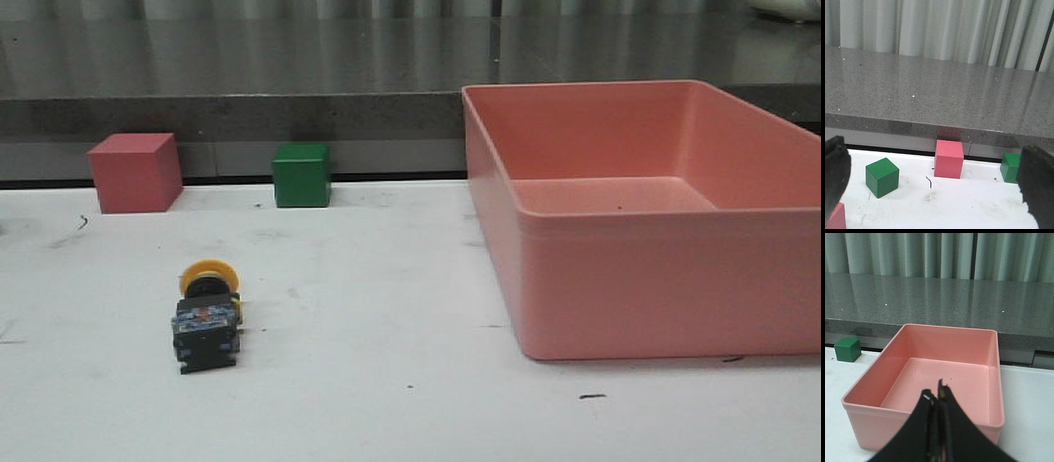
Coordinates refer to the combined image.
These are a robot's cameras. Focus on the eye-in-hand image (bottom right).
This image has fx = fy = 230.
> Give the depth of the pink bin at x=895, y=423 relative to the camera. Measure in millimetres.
345
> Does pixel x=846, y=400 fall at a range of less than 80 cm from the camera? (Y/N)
Y
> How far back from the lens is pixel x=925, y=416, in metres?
0.087
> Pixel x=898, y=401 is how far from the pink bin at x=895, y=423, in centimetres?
15.0
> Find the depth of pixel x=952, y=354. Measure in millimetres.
624
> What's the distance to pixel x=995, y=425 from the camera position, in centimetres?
31.4
